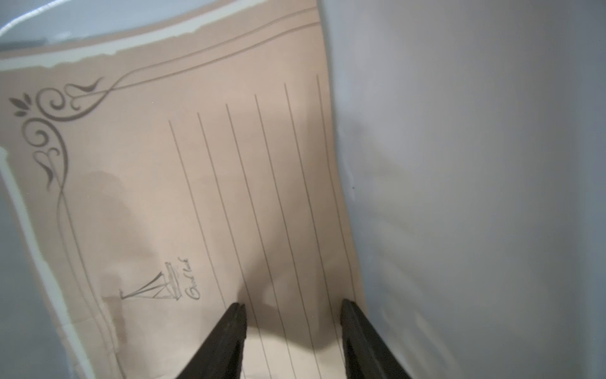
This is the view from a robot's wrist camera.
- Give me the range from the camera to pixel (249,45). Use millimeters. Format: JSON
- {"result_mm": 79}
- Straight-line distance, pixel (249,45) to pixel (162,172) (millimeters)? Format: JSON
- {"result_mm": 57}
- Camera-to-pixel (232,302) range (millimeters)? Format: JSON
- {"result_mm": 92}
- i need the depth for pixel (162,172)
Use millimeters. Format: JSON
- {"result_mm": 84}
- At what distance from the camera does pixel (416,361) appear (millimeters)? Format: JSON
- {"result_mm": 101}
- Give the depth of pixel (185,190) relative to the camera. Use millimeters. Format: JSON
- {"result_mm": 85}
